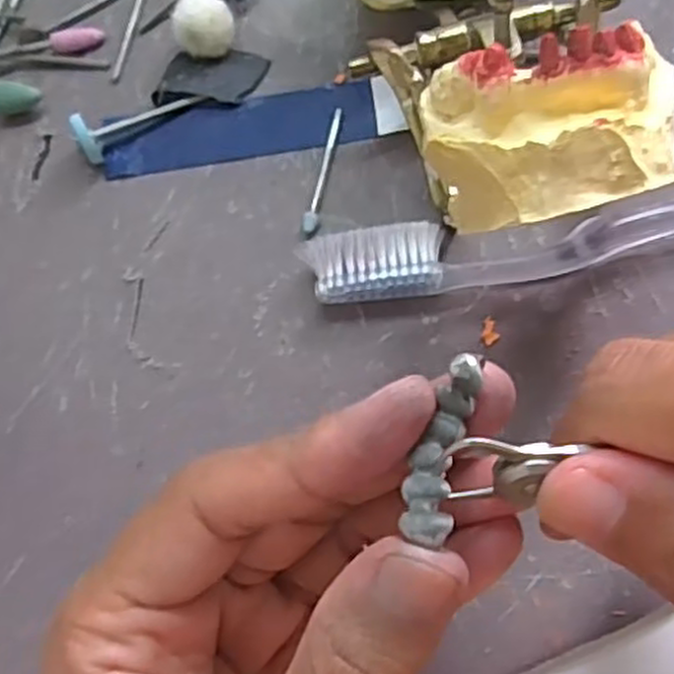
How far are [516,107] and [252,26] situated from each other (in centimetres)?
13.9

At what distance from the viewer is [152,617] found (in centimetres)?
14.7

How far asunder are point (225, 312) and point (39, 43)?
0.113m

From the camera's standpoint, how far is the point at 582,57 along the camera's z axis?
0.491 ft

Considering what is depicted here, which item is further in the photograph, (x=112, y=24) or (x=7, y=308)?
(x=112, y=24)

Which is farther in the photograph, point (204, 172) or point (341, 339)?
point (204, 172)

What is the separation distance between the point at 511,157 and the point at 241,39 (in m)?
0.141

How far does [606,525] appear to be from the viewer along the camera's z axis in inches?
4.51

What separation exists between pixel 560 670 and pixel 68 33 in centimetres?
24.2

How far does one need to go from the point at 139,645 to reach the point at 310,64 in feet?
0.601

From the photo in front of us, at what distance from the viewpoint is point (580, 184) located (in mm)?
151

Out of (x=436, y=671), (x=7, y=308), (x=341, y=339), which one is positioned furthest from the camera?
(x=7, y=308)

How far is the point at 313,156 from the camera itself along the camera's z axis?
0.808ft

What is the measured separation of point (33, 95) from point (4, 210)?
3.8 cm

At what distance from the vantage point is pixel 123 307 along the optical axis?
240 millimetres

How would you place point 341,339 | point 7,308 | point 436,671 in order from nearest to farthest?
1. point 436,671
2. point 341,339
3. point 7,308

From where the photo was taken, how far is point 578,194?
0.151 meters

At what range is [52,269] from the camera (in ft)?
0.815

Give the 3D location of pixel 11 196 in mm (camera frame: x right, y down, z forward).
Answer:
(-96, -41, 259)

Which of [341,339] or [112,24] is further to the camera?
[112,24]

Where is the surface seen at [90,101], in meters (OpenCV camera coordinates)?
(-0.075, -0.073, 0.266)

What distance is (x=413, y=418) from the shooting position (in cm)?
12.7

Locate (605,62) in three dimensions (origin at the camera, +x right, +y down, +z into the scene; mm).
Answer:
(54, -54, 151)
